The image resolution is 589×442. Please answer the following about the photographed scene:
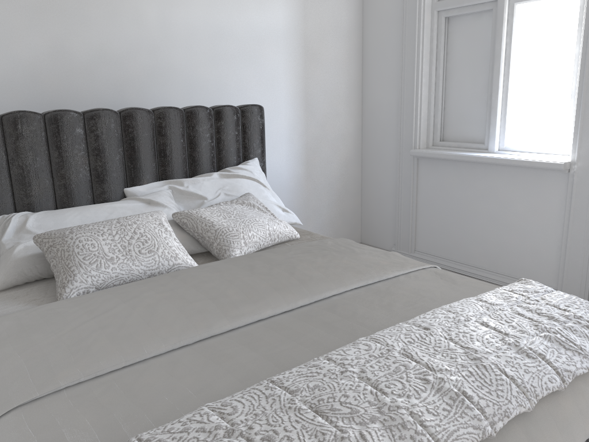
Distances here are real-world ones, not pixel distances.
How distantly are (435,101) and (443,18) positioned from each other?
0.54 meters

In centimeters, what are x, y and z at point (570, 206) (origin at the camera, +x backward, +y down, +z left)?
(-285, -7, -154)

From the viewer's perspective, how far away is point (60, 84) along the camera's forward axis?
8.93 ft

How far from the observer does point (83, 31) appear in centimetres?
274

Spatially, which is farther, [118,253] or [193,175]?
[193,175]

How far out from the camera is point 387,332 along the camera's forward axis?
1.29 meters

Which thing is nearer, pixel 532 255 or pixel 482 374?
pixel 482 374

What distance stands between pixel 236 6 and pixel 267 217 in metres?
1.62

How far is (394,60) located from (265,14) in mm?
1001

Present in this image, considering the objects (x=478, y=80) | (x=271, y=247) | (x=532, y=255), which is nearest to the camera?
(x=271, y=247)

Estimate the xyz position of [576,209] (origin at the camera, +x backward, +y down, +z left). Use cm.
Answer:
(-283, -6, -156)

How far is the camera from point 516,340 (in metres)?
1.25

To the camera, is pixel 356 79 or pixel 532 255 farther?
pixel 356 79

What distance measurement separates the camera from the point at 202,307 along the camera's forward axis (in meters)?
1.50

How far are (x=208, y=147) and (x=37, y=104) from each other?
91cm

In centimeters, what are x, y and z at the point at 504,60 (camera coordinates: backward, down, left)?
(-315, -98, -130)

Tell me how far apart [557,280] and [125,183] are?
249cm

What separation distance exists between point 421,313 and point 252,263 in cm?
62

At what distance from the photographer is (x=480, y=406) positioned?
3.38 feet

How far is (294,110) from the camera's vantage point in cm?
367

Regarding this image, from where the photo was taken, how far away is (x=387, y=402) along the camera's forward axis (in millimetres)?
1001

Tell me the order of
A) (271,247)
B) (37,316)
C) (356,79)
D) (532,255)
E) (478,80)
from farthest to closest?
(356,79), (478,80), (532,255), (271,247), (37,316)

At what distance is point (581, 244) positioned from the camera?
9.31ft
